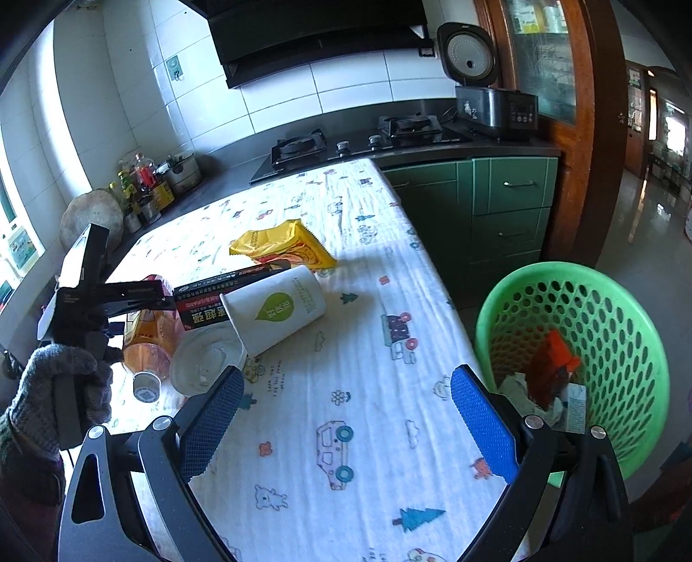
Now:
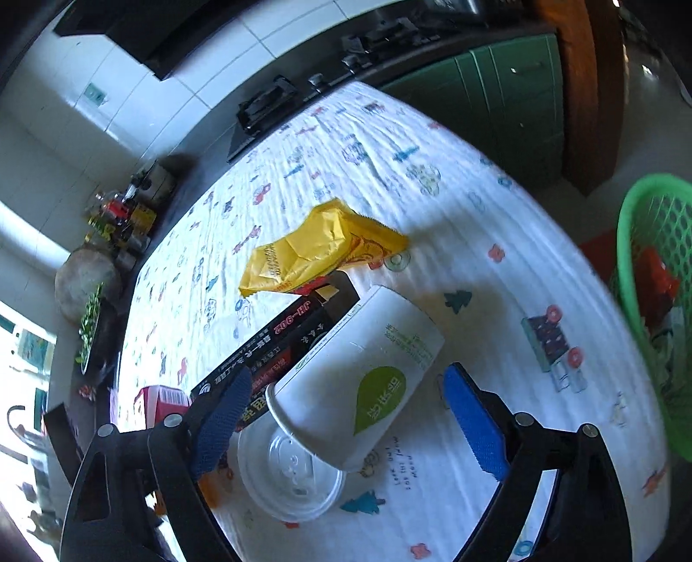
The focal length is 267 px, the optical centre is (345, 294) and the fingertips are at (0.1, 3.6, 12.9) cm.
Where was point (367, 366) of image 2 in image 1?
[276, 290]
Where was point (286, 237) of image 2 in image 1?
[266, 230]
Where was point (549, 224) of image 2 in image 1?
[428, 271]
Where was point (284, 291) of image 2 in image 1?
[253, 257]
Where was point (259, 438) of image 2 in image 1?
[202, 340]
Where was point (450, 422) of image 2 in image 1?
[315, 359]
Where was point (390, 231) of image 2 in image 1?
[327, 253]
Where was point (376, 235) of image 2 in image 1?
[314, 247]
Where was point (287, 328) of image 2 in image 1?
[246, 274]
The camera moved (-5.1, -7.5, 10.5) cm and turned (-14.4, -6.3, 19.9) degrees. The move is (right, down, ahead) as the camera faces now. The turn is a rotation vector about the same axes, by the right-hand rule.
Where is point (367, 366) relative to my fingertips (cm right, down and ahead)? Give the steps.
Match in image 1: (276, 290)
Lens distortion: small
Corrected for the turn = (276, 290) rotated by (14.4, 6.3, -19.9) degrees = (296, 243)
Disparity in y = 243 − 366 = -123 px
Pixels from centre = 243 − 294 = -51 px
Depth = (focal length × move down − pixels from centre × move ahead) ÷ disparity = (267 × (-7.5) − (-51) × 10.5) ÷ (-123) = (-2002.5 − (-535.5)) ÷ (-123) = -1467 ÷ (-123) = 11.9 cm
Right of the camera = (x − centre x) × depth ÷ focal length = (367 − 345) × 11.9 ÷ 267 = 1.0 cm
Down from the camera = (y − centre y) × depth ÷ focal length = (366 − 294) × 11.9 ÷ 267 = 3.2 cm
From the fingertips = (right, down, depth) − fingertips = (1.0, 3.2, 11.9) − (0.1, 3.6, 12.9) = (0.9, -0.4, -1.0) cm
Would closing now pinch that exact spot? yes
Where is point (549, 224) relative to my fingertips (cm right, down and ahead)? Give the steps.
Match in image 1: (428, 271)
Lens distortion: too large to triangulate
Depth ≈ 14.4 cm
Right of the camera ≈ 14.6 cm
Down from the camera ≈ -5.0 cm
From the fingertips = (right, down, depth) − fingertips = (14.6, -5.0, 14.4) − (0.1, 3.6, 12.9) = (14.5, -8.6, 1.5) cm
Would closing now pinch that exact spot? no
